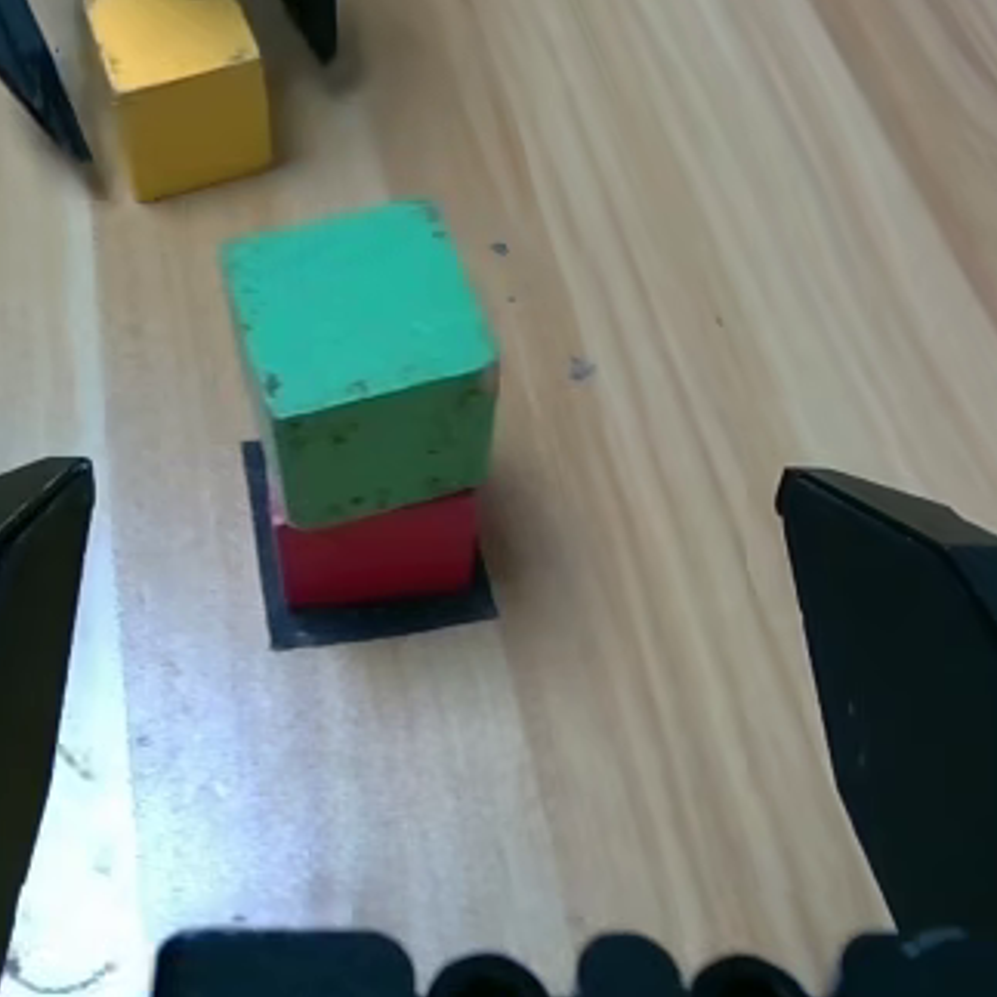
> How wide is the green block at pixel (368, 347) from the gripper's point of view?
About 4.2 centimetres.
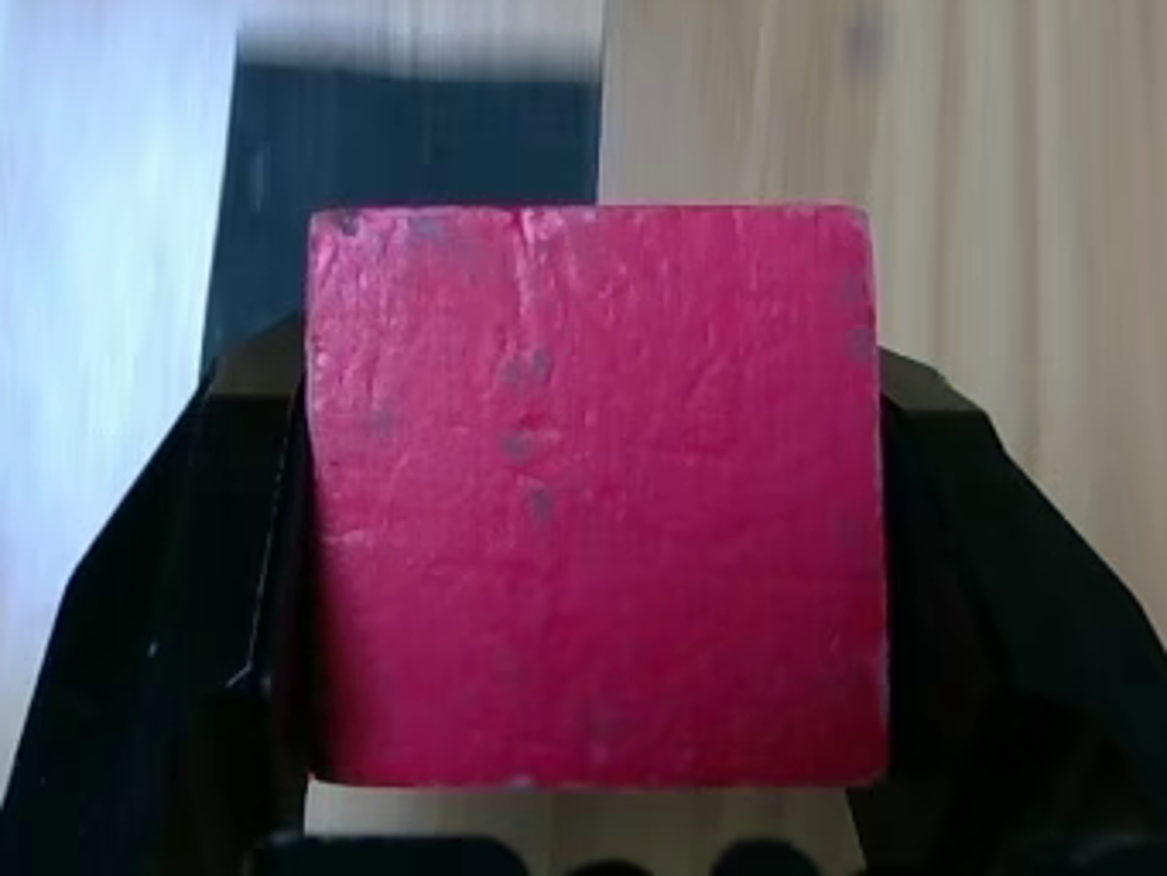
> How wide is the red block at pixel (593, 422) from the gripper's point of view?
About 4.1 centimetres.
